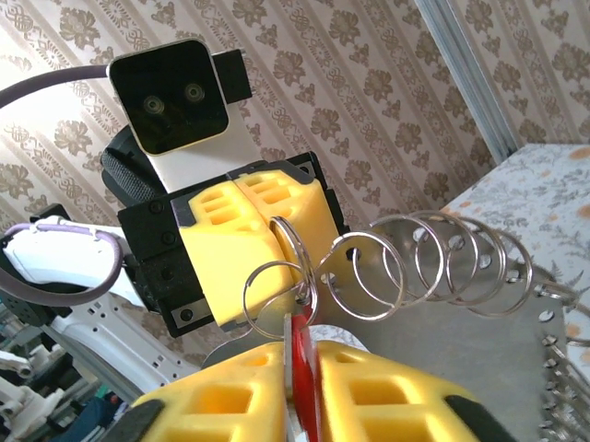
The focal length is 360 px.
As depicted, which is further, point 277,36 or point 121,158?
point 277,36

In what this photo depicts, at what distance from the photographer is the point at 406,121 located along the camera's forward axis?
31.61 inches

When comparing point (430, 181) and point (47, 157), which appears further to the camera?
point (430, 181)

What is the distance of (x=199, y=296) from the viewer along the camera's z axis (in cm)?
17.5

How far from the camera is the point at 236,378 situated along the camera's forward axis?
0.07 metres

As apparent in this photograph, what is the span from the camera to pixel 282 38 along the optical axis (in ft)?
2.35

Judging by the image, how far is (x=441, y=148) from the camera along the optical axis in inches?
32.81

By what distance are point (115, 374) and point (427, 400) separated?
0.49 metres

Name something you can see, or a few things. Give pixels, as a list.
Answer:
- split ring (300, 264)

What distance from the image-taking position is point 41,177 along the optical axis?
697 mm

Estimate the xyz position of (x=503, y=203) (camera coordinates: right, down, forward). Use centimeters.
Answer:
(38.3, -3.3, 66.3)

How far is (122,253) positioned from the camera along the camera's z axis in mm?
315

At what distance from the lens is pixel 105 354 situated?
438mm

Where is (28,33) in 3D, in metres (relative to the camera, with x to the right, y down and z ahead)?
(-0.481, -0.334, 0.636)

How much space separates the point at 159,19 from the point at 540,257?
0.76 m

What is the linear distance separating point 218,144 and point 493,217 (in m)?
0.62

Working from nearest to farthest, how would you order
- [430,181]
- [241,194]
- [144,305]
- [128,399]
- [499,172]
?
[241,194] → [144,305] → [128,399] → [499,172] → [430,181]

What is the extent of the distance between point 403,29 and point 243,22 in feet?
1.10
